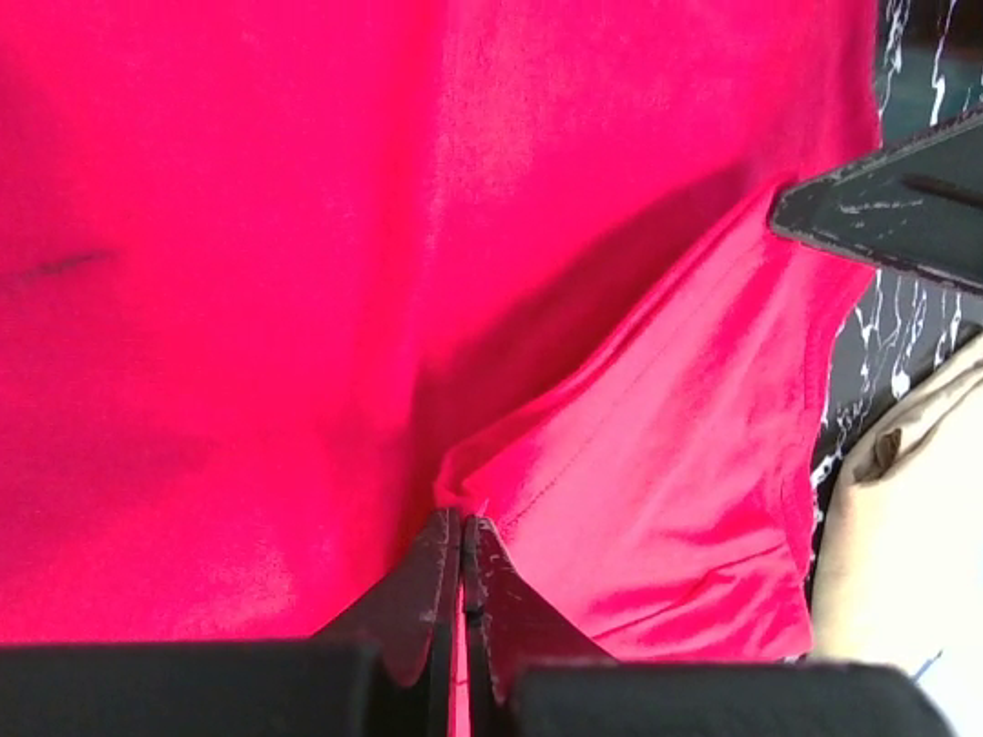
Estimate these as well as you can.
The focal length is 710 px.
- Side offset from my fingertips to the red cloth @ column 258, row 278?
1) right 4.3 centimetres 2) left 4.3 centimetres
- 2) left 4.3 centimetres
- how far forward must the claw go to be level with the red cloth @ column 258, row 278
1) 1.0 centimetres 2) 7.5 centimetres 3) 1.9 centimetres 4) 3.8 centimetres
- 4) 3.8 centimetres
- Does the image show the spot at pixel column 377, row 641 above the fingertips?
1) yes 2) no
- 2) no
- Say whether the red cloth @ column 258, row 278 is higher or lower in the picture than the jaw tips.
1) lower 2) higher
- 2) higher
